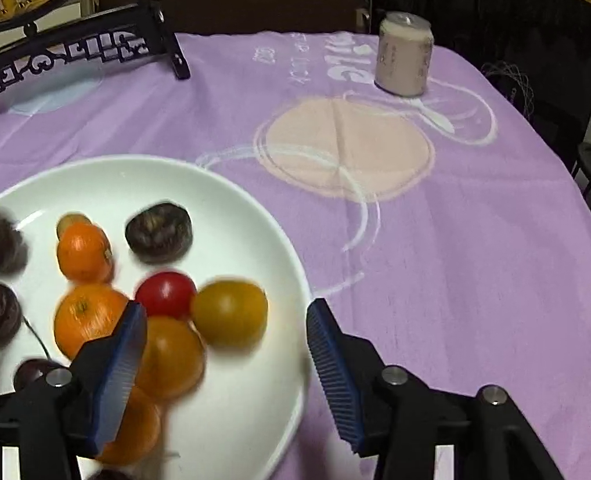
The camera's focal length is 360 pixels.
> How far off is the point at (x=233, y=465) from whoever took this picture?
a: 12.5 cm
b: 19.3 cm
a
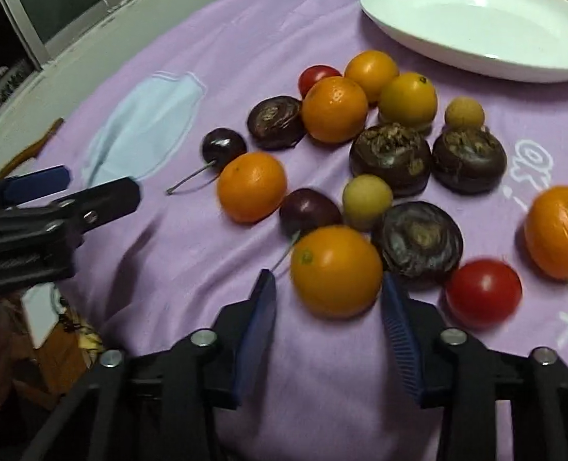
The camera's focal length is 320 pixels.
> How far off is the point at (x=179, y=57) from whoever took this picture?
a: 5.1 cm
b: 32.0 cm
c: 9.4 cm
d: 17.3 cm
b
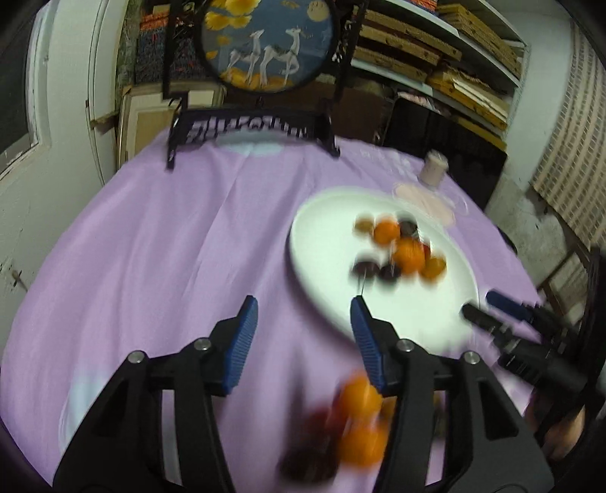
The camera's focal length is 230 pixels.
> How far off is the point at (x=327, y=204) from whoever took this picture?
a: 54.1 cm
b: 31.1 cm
b
